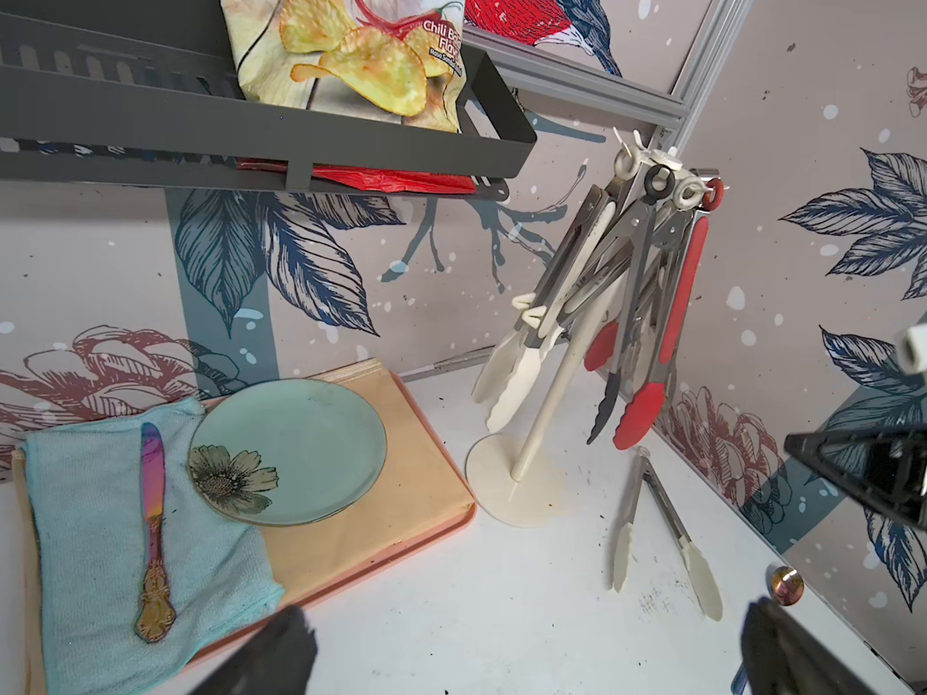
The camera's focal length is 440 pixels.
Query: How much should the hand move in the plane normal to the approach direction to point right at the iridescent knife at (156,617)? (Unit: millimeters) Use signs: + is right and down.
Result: [-297, 243]
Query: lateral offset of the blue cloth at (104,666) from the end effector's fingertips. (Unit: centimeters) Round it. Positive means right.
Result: -31
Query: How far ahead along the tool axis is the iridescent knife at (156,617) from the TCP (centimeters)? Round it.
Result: 18
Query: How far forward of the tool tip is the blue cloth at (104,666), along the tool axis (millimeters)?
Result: 138
